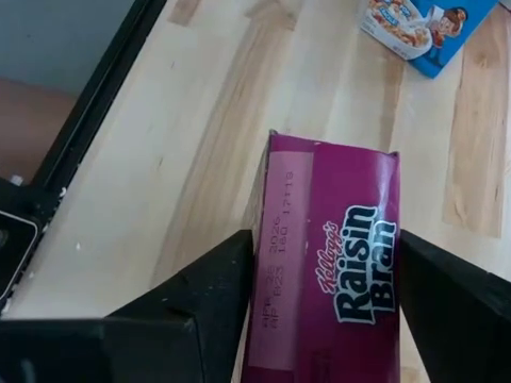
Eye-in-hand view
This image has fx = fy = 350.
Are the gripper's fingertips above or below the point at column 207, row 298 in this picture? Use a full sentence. The gripper's fingertips appear above the point at column 207, row 298 in the picture.
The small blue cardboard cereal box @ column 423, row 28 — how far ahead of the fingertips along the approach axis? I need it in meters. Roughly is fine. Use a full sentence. The forward distance from the fingertips along the tool axis to the small blue cardboard cereal box @ column 423, row 28 is 0.16 m.
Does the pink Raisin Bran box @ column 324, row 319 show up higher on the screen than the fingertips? No.
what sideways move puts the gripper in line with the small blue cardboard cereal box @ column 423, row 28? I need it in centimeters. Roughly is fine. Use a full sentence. To be in line with the small blue cardboard cereal box @ column 423, row 28, the fingertips should slide 8 cm to the right.
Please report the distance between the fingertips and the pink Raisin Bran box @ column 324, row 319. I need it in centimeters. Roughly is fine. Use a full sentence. The separation between the fingertips and the pink Raisin Bran box @ column 324, row 319 measures 3 cm.
